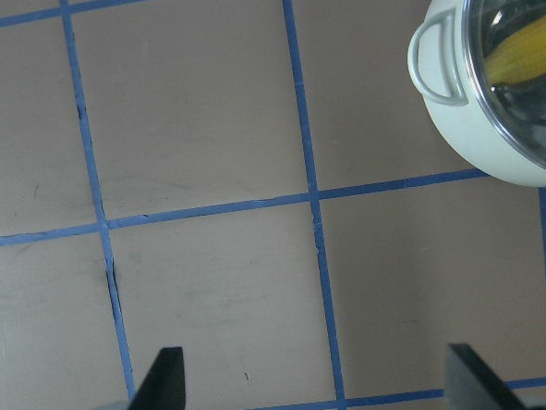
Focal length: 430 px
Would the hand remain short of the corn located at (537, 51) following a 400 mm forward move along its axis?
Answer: No
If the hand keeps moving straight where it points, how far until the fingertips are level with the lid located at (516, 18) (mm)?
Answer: It's 241 mm.
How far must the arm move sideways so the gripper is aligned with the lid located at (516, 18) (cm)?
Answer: 20.2 cm right.
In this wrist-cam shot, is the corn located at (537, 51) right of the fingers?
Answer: Yes
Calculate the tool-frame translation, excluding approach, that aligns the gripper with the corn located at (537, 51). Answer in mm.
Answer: Go 204 mm right and 161 mm up.
